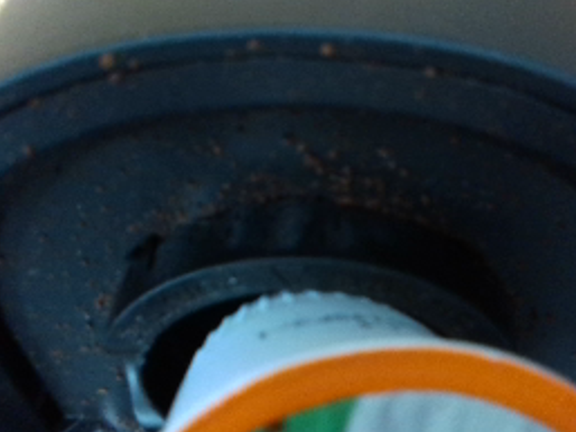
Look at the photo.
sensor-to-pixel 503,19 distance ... 0.063m
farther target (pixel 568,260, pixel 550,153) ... pixel 568,260
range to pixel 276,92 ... 0.061m
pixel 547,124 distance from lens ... 0.062m
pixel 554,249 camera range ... 0.085m
